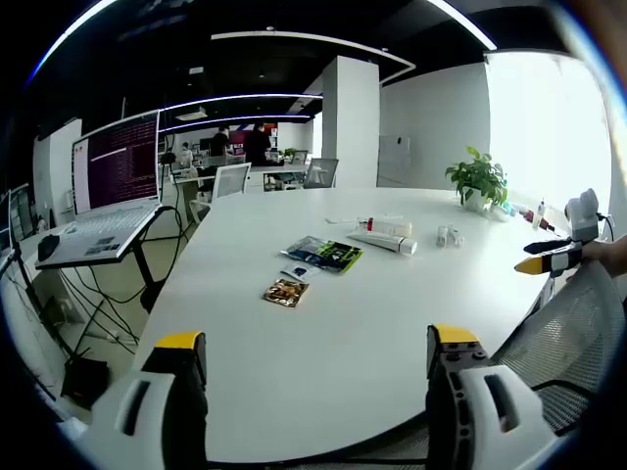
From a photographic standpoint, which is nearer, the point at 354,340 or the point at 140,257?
the point at 354,340

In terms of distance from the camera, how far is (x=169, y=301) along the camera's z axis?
295mm

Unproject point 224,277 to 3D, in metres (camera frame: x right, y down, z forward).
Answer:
(-0.185, 0.085, 0.379)

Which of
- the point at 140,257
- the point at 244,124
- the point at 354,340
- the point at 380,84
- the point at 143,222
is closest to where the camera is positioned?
the point at 354,340

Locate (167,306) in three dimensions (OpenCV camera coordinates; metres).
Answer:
(-0.267, 0.128, 0.279)

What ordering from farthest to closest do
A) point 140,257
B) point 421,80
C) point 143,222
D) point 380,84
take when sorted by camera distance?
point 380,84, point 421,80, point 140,257, point 143,222

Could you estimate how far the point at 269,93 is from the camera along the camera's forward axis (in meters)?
4.169

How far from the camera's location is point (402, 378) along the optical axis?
0.186 metres

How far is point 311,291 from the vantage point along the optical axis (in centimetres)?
35.0

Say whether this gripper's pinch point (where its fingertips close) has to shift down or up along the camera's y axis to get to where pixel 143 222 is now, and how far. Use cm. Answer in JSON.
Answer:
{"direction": "up", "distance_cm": 7.6}

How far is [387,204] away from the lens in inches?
36.02

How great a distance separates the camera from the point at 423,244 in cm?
52.1

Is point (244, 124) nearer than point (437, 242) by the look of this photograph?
No

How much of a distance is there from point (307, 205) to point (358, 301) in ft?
2.001

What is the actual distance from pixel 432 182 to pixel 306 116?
4229mm

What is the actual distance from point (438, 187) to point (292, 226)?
2.897 metres

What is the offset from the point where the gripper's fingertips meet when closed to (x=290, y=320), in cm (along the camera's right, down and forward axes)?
(-3.7, 7.5, 16.1)

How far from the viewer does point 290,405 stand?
0.530 feet

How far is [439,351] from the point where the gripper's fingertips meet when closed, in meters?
0.079

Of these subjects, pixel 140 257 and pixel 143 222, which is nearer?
pixel 143 222

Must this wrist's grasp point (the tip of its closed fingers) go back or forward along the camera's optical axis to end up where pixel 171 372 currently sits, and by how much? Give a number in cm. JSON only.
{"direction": "back", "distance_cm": 7.2}

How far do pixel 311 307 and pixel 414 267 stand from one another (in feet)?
0.818

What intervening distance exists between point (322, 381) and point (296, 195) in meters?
0.939

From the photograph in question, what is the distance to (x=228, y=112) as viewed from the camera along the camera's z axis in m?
4.662

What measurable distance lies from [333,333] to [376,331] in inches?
2.42

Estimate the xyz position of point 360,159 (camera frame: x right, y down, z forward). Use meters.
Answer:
(0.651, -1.164, 2.970)

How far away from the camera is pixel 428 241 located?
1.776 ft
